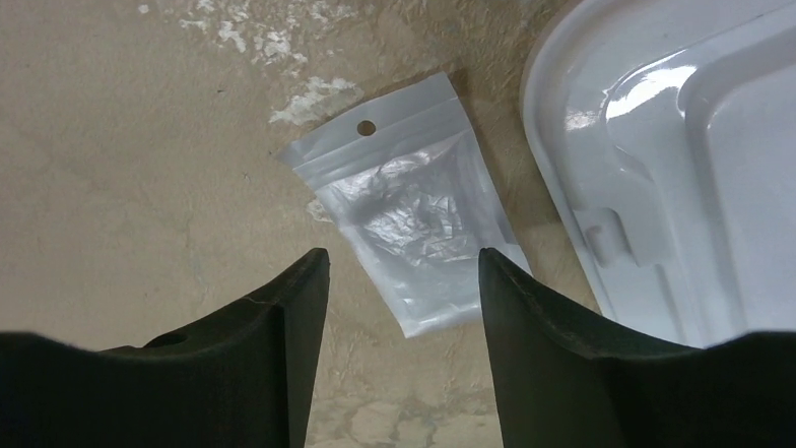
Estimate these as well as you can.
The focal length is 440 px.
[request] With zero at the image's left edge, would a horizontal ruler reading at the white packet at pixel x=398, y=181 exceed one at the lid?
[reply] no
[request] If grasping right here misses the lid, was the gripper too far to the left or right in the camera view?
[reply] left
